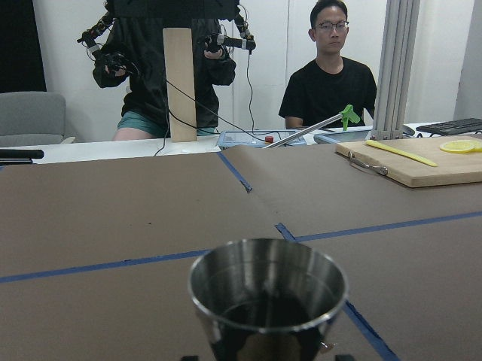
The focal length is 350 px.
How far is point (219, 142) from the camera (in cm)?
118.2
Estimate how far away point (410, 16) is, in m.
0.717
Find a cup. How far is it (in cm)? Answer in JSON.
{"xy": [268, 297], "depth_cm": 16.1}
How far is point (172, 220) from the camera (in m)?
0.419
